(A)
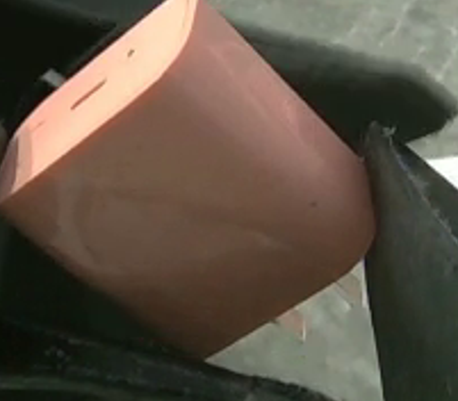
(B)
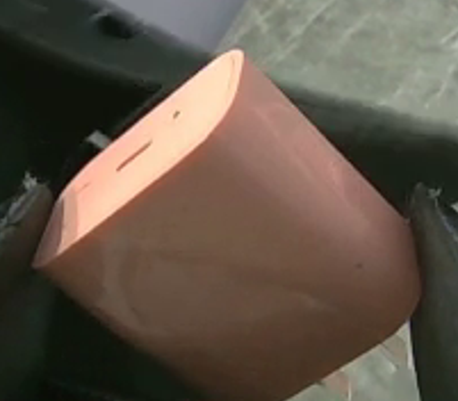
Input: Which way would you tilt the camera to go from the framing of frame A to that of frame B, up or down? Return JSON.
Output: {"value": "up"}
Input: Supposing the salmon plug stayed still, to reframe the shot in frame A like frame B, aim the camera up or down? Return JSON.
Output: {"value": "up"}
